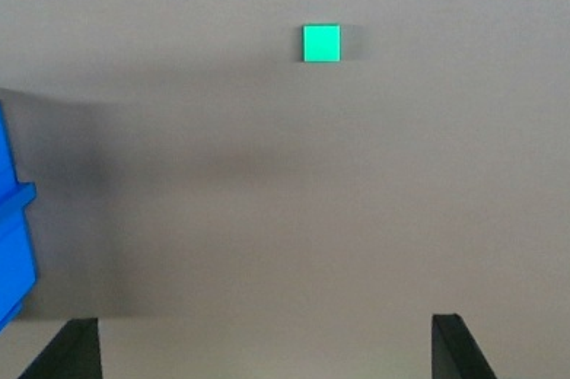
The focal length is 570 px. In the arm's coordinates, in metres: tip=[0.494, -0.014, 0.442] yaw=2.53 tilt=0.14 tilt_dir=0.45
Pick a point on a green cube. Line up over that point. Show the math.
Green cube: at (321, 43)
Spot straight below the gripper: (318, 76)
Offset right in the image ≈ 0.004 m
Offset up in the image ≈ 0.038 m
Image right, in the arm's axes = (cos(yaw), sin(yaw)) = (cos(2.53), sin(2.53)) = (-0.819, 0.574)
Image up, in the arm's axes = (-sin(yaw), cos(yaw)) = (-0.574, -0.819)
Move = offset right × image right + offset up × image up = 0.004 × (-0.819, 0.574) + 0.038 × (-0.574, -0.819) = (-0.025, -0.029) m
New position = tip + move = (0.494, -0.014) + (-0.025, -0.029) = (0.469, -0.043) m
Distance to move = √((-0.025)² + (-0.029)²) = 0.038 m
Lined up to begin with (within 0.02 m)? 0.038 ≥ 0.02, so no
